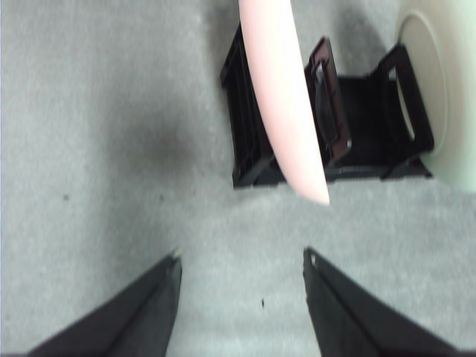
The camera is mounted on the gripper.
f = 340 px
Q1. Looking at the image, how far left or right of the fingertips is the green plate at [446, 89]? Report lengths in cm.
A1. right: 14.8

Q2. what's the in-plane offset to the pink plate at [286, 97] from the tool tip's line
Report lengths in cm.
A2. right: 2.1 / up: 4.9

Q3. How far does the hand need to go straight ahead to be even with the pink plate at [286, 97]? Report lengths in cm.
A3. 7.2

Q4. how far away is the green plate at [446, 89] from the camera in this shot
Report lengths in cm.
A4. 24.9

